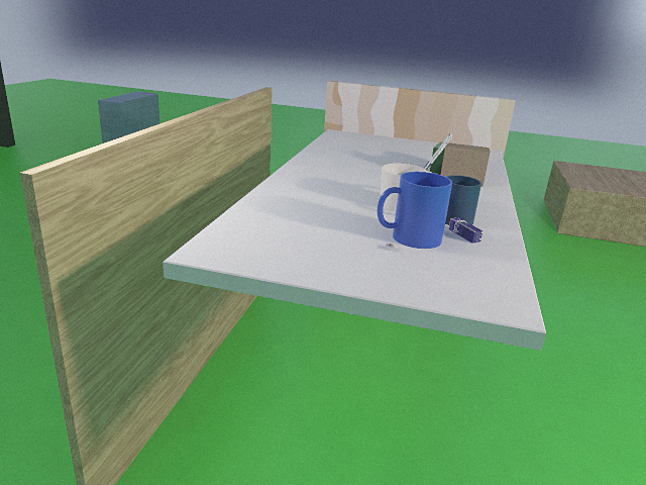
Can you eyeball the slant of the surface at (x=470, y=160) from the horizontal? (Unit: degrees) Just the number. 90
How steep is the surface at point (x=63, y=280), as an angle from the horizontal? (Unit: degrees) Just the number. 90
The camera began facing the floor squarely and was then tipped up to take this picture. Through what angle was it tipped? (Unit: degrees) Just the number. 66
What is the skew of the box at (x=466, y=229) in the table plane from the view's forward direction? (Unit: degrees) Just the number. 28
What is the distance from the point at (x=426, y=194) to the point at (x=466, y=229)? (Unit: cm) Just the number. 13
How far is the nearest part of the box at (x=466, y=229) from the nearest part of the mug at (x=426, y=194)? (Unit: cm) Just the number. 4
